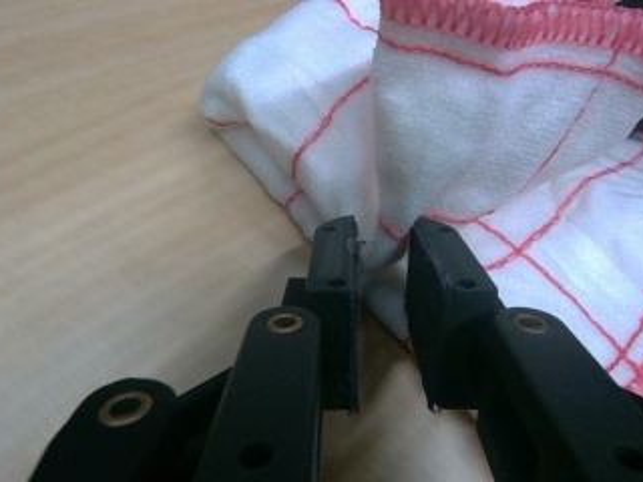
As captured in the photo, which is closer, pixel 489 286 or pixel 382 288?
pixel 489 286

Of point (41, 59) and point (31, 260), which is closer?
point (31, 260)

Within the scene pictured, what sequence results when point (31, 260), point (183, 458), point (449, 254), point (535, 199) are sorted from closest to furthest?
point (183, 458)
point (449, 254)
point (31, 260)
point (535, 199)

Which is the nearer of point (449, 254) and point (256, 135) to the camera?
point (449, 254)

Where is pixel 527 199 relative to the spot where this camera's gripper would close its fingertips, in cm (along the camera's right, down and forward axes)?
(4.8, -2.0, 1.7)

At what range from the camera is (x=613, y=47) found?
0.075 meters

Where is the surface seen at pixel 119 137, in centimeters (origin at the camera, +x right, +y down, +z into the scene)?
(-5.8, -3.0, 12.8)

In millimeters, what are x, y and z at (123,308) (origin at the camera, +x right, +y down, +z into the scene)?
(-46, 16, 104)

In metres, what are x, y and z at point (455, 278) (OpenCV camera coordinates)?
(0.022, 0.006, 0.072)

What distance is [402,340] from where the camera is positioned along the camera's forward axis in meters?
0.102

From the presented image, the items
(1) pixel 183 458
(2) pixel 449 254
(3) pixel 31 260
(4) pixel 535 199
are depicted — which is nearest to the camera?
(1) pixel 183 458

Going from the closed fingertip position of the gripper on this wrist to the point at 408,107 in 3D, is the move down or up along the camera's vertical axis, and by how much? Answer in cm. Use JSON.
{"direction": "up", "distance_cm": 3.2}

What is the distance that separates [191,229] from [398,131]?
0.062m

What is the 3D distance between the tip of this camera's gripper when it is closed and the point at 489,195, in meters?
0.033

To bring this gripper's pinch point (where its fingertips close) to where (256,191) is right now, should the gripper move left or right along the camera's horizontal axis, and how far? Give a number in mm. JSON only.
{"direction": "left", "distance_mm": 33}

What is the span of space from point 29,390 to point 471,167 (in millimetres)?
103

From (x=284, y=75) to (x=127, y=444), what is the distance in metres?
0.094

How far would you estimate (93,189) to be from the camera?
11.9 cm

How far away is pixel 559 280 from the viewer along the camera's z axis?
120 millimetres

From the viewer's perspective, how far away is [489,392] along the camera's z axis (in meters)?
0.067

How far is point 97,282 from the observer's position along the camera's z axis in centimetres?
10.7

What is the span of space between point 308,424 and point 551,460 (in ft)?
0.090

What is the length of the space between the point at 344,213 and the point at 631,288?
89 millimetres

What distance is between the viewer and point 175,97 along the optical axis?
0.451 ft

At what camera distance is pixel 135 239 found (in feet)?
0.370

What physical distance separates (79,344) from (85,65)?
3.57 inches

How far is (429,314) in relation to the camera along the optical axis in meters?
0.078
